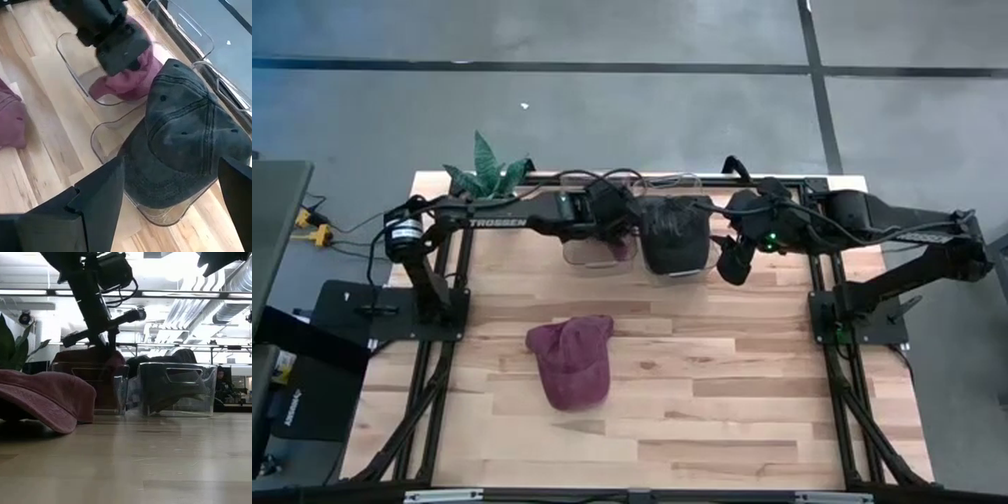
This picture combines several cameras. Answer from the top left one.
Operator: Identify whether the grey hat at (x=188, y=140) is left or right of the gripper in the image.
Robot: right
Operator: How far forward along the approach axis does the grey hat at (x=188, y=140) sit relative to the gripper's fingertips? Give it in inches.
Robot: 6.8
